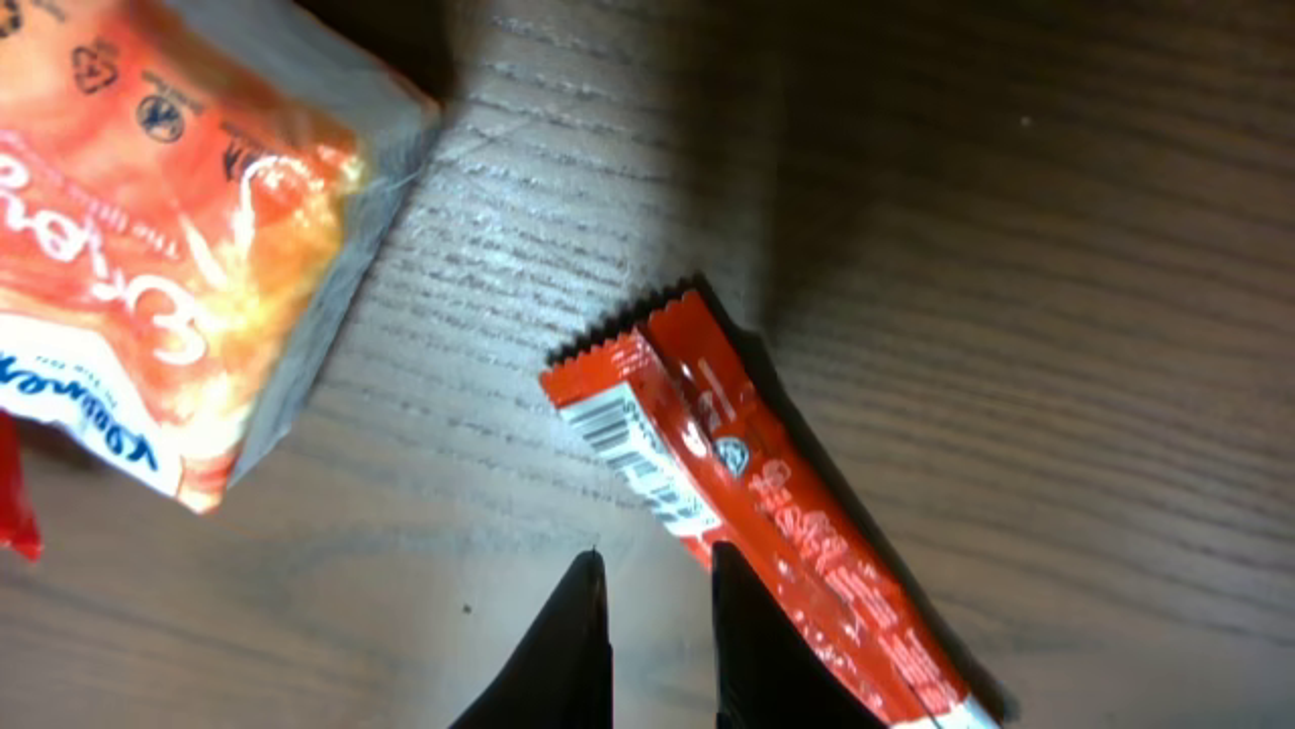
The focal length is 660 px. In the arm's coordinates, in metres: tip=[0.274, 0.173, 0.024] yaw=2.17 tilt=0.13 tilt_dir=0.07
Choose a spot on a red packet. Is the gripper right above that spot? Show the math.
Red packet: pixel (654, 393)
Where the gripper would land: (653, 468)
Error right in the image ≈ 0.000 m
Error up in the image ≈ 0.017 m
Image right, in the arm's axes = (cos(yaw), sin(yaw)) = (cos(2.17), sin(2.17)) = (-0.564, 0.826)
Image up, in the arm's axes = (-sin(yaw), cos(yaw)) = (-0.826, -0.564)
Move = error right × image right + error up × image up = 0.000 × (-0.564, 0.826) + 0.017 × (-0.826, -0.564) = (-0.014, -0.010) m
Goal = tip + move = (0.274, 0.173) + (-0.014, -0.010) = (0.260, 0.163) m
Length of the move = √((-0.014)² + (-0.010)²) = 0.017 m
Lined up (within 0.02 m)? 0.017 < 0.02, so yes
